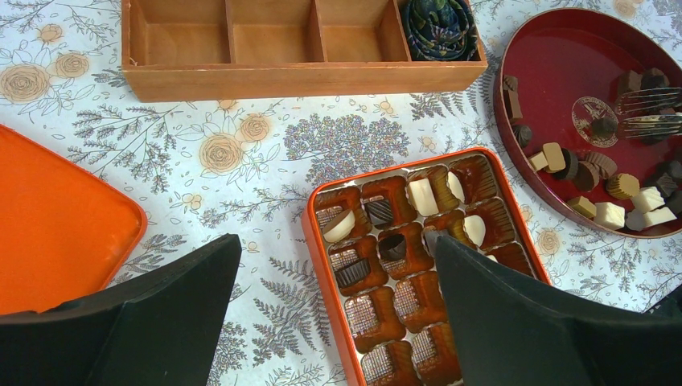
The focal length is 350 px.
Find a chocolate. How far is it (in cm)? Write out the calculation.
Location: (392, 244)
Opposite edges: (379, 247), (406, 247)
Size in the image = 406 − 379 = 27 px
Physical size ≈ 2.5 cm
Depth = focal length × physical size ÷ size in the image = 350 × 2.5 ÷ 27 = 32.4 cm
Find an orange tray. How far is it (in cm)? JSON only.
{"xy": [71, 223], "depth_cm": 28.0}
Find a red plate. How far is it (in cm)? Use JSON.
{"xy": [574, 47], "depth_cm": 45.9}
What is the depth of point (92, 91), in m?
0.316
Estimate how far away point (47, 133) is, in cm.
29.9
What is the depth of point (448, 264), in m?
0.132
